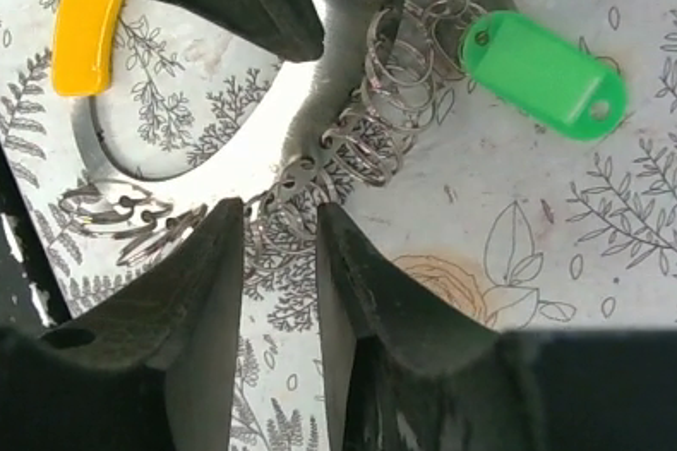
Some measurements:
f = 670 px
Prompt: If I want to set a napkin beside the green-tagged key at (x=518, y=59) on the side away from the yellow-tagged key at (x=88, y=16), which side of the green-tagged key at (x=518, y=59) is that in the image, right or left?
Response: right

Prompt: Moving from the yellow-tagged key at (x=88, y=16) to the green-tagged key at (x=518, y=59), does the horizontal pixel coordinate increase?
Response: yes

